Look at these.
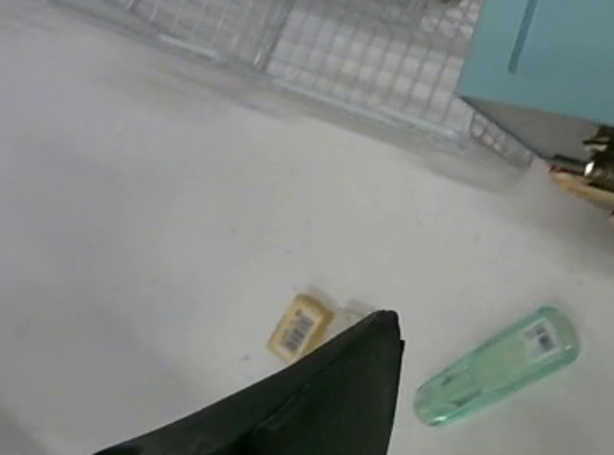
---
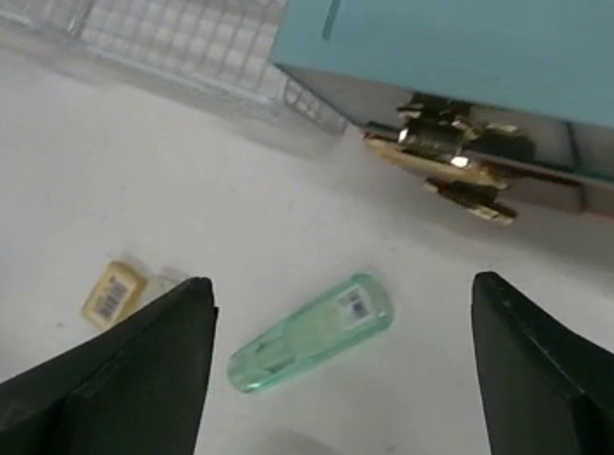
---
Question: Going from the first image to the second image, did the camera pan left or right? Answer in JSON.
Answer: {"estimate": "right"}

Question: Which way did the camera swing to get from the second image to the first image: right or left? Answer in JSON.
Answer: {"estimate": "left"}

